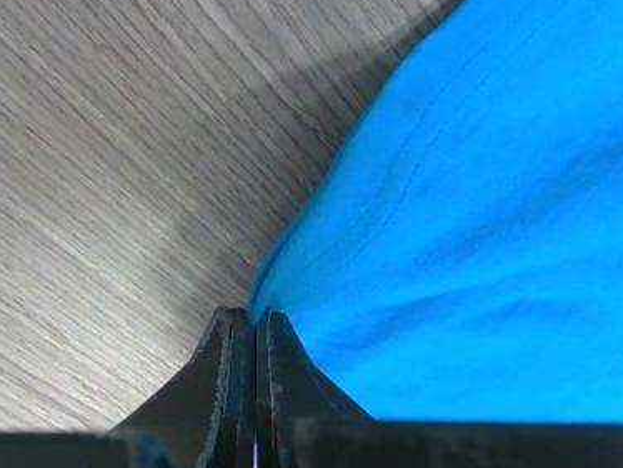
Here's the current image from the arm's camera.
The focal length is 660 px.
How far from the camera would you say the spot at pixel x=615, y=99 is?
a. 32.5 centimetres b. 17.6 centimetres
b.
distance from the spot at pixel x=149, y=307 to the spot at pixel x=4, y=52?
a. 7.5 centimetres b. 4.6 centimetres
a.
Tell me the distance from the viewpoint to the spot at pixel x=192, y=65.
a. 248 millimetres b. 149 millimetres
b.
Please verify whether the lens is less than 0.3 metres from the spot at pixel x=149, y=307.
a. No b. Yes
b.
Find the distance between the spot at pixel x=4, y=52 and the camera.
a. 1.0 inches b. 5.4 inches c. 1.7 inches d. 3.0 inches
b.
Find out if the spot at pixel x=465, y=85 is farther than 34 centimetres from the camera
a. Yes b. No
b.
